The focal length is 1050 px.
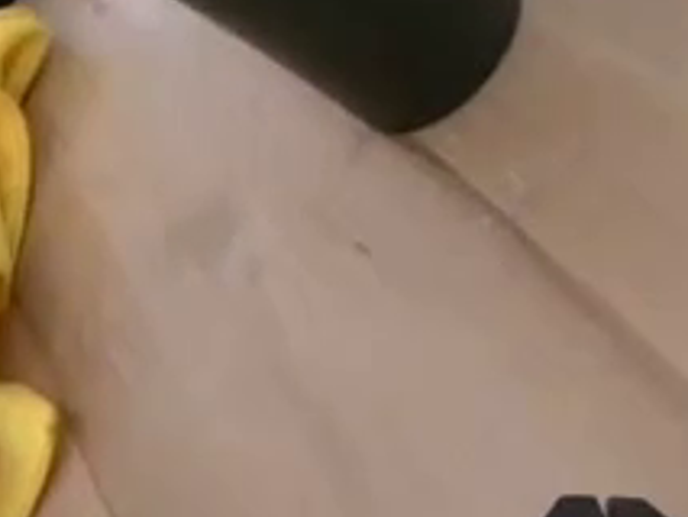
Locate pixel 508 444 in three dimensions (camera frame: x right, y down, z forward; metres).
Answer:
(0.037, 0.041, 0.226)

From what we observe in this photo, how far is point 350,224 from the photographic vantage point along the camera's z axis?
0.293 meters

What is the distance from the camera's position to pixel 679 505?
192 mm

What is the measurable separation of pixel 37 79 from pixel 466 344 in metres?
0.281

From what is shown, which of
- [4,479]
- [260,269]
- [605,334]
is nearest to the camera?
[605,334]

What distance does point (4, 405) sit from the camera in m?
0.354

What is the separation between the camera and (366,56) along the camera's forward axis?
26.5cm

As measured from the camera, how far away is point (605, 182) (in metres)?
0.238

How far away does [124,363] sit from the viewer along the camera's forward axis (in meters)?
0.339

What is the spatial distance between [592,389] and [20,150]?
277 millimetres

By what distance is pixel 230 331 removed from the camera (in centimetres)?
30.9

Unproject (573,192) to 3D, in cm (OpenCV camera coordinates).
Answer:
(5.5, -1.6, 24.4)

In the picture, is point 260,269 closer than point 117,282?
Yes

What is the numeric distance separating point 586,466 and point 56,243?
24.5 cm

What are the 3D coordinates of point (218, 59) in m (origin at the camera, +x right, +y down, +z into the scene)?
(-0.040, -0.066, 0.374)

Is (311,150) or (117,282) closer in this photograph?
(311,150)

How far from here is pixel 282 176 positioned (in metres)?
0.323

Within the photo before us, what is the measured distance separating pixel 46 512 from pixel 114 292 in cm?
7.3

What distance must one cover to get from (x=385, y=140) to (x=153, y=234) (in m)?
0.098

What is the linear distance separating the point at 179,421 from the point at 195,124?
0.108m

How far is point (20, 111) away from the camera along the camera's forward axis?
1.411ft

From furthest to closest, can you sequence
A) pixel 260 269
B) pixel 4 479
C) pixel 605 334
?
1. pixel 4 479
2. pixel 260 269
3. pixel 605 334
